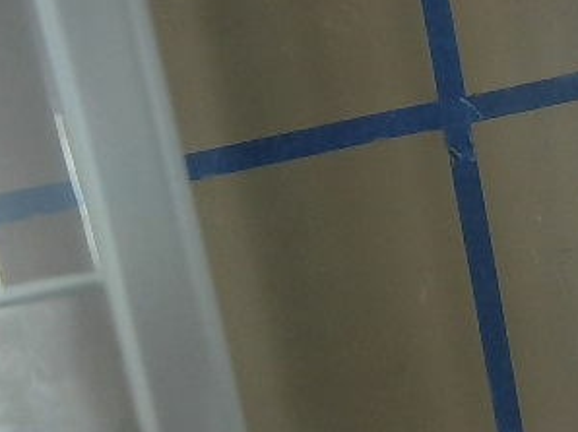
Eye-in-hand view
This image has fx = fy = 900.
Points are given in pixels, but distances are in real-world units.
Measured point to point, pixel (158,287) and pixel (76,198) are 1.7 inches apart.
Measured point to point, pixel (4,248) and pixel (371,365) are 5.5 inches apart.
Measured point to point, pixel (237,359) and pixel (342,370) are 1.5 inches apart.
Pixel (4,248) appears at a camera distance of 12.9 inches.
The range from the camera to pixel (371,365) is 13.5 inches.
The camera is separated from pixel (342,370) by 13.5 inches.
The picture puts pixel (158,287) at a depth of 13.1 inches.
